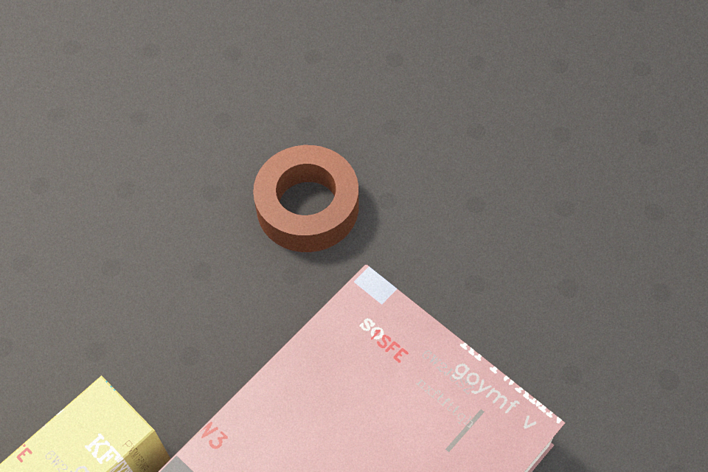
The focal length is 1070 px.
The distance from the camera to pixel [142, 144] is 61 centimetres.
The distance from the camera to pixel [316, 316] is 52 centimetres.
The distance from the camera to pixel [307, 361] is 50 centimetres.
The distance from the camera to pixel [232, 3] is 65 centimetres.
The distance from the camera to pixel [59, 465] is 47 centimetres.
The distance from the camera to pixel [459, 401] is 49 centimetres.
